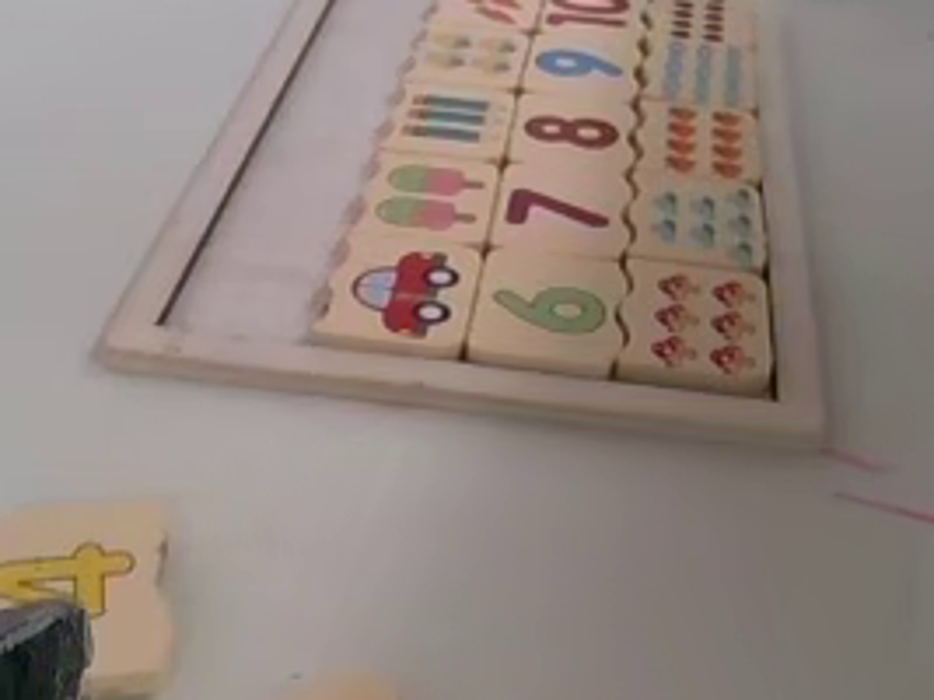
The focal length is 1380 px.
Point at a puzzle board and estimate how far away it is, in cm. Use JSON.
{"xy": [243, 295], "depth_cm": 26.2}
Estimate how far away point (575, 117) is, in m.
0.319
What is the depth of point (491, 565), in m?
0.213
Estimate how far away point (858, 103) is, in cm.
34.3
